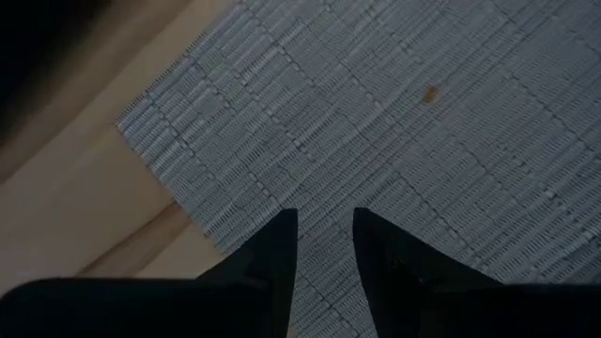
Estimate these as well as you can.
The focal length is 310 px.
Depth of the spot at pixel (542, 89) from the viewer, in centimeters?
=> 11.1
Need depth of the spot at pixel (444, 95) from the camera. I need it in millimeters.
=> 115
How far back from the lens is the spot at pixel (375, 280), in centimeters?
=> 8.5
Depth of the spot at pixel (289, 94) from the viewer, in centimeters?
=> 12.1
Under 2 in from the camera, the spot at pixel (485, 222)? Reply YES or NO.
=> NO
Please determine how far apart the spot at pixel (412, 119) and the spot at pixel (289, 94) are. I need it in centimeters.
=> 4.9
